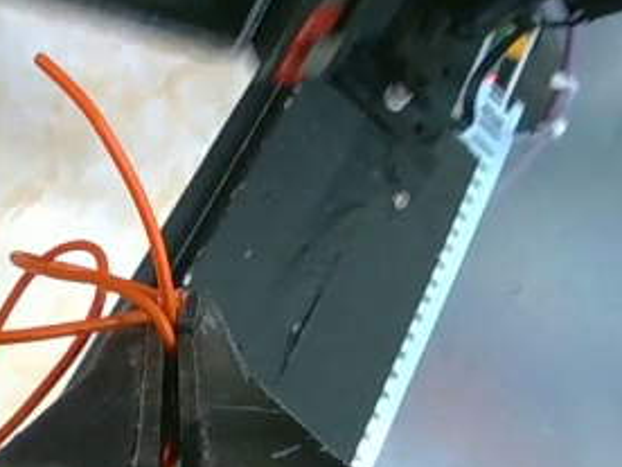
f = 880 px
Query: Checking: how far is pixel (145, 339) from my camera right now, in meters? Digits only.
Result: 0.120
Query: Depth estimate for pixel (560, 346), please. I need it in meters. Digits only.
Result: 0.510
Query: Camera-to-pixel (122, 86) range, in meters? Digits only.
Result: 0.371
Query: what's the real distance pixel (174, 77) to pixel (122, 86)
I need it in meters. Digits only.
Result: 0.027
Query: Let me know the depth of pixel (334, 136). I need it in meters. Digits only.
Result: 0.434
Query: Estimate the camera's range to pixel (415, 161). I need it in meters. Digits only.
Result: 0.460
